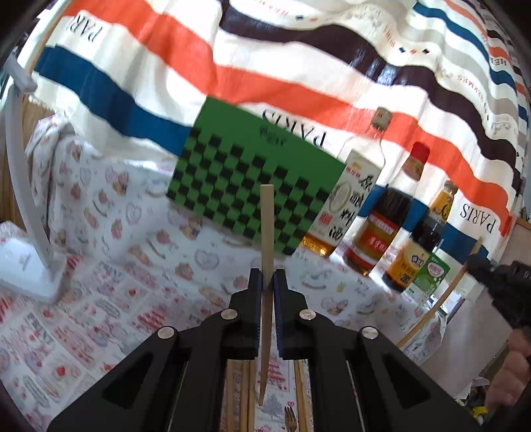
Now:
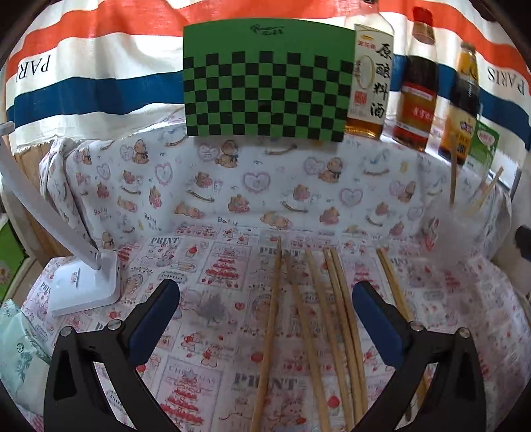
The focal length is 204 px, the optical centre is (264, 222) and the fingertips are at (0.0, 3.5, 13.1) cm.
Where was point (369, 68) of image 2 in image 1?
[345, 195]
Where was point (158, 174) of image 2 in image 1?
[127, 211]
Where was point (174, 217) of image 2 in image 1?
[126, 254]
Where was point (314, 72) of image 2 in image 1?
[292, 191]
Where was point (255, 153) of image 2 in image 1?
[214, 236]
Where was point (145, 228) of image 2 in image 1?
[98, 249]
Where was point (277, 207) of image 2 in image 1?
[216, 286]
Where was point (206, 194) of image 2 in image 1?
[161, 249]
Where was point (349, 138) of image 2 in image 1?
[300, 252]
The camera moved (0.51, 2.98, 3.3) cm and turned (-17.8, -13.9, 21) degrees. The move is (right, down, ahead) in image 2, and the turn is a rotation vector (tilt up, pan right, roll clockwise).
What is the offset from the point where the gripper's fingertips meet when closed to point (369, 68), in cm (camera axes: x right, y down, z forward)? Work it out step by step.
Same point in image 1: (345, 195)
Lens distortion: too large to triangulate
Depth ≈ 17.6 cm
Right of the camera ≈ 13.1 cm
Down from the camera ≈ -19.2 cm
From the fingertips = (right, down, depth) - fingertips = (13.1, -19.2, 17.6) - (0.0, 3.5, 13.1) = (13.1, -22.7, 4.5) cm
Between the fingers? no
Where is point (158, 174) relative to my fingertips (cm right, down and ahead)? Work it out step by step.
Same point in image 1: (127, 211)
Lens distortion: too large to triangulate
Depth ≈ 25.3 cm
Right of the camera ≈ -14.9 cm
Down from the camera ≈ -6.6 cm
From the fingertips = (right, down, depth) - fingertips = (-14.9, -6.6, 25.3) - (0.0, 3.5, 13.1) = (-14.9, -10.1, 12.2) cm
Between the fingers? no
